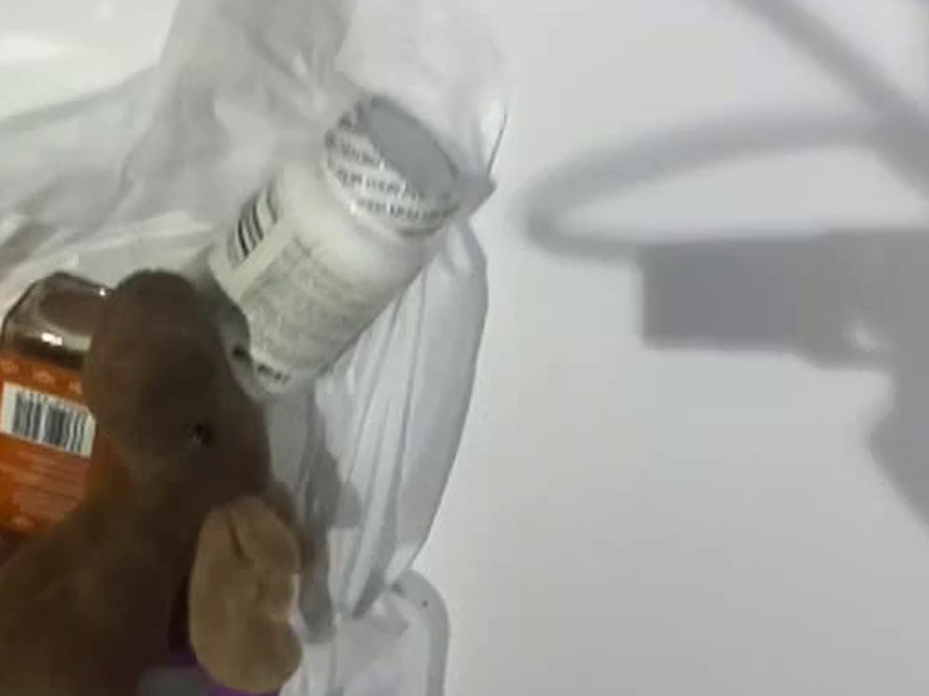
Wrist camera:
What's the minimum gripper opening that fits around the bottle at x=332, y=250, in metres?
About 0.049 m.

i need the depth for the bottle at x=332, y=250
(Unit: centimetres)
About 38.0 cm.

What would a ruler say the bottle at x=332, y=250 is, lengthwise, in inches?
About 3.1 in.

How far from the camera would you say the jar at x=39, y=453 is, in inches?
Approximately 16.7 in.

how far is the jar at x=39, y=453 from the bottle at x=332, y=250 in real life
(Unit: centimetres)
Looks like 11.6 cm.

